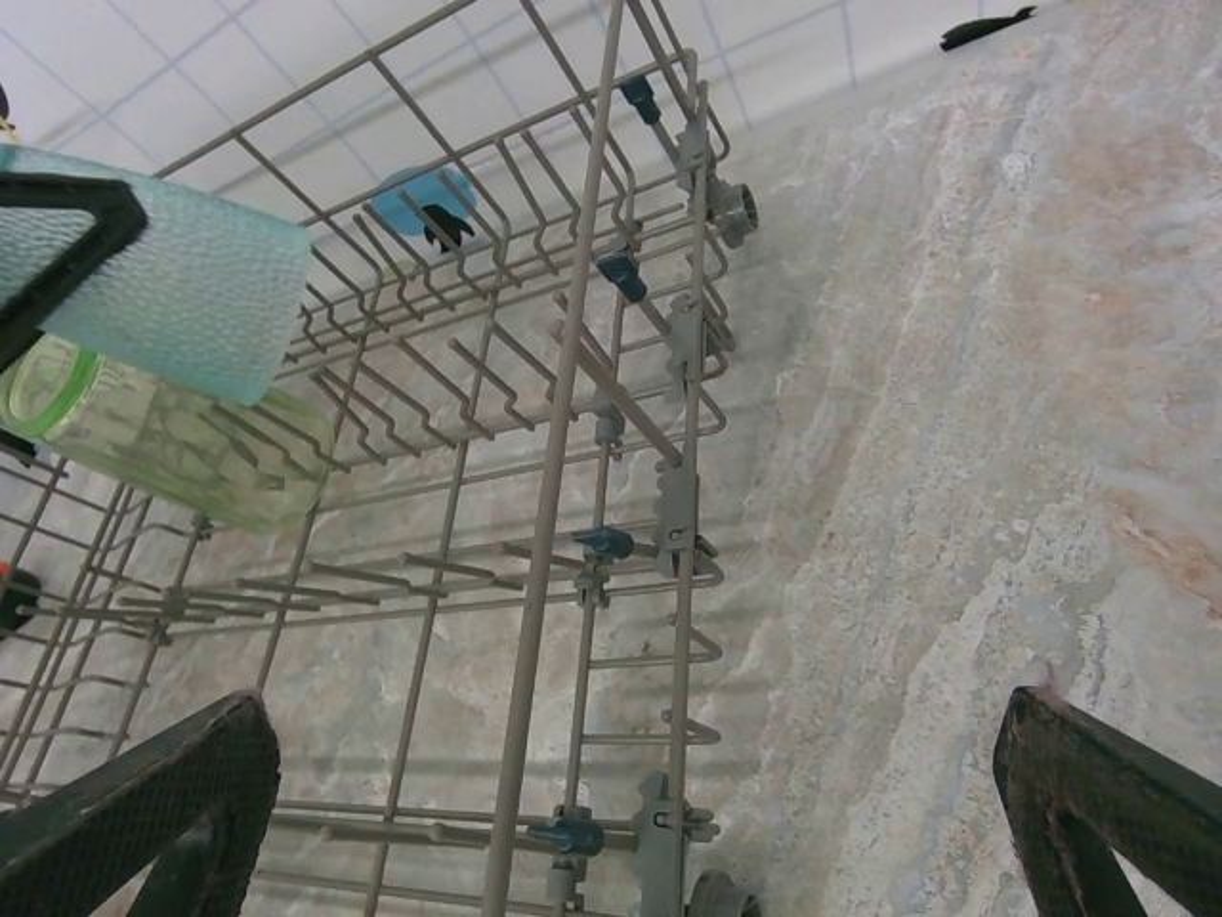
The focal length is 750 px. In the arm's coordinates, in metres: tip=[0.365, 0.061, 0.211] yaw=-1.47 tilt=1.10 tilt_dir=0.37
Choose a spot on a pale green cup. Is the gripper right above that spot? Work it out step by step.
Pale green cup: at (172, 444)
Spot straight below the gripper: (916, 861)
Offset right in the picture ≈ -0.278 m
Offset up in the picture ≈ 0.175 m
Picture right, in the arm's axes = (cos(yaw), sin(yaw)) = (cos(-1.47), sin(-1.47)) = (0.101, -0.995)
Picture up, in the arm's axes = (-sin(yaw), cos(yaw)) = (0.995, 0.101)
Move = offset right × picture right + offset up × picture up = -0.278 × (0.101, -0.995) + 0.175 × (0.995, 0.101) = (0.146, 0.294) m
Target = tip + move = (0.365, 0.061) + (0.146, 0.294) = (0.511, 0.355) m
Length of the move = √(0.146² + 0.294²) = 0.328 m
Lined up (within 0.02 m)? 0.328 ≥ 0.02, so no
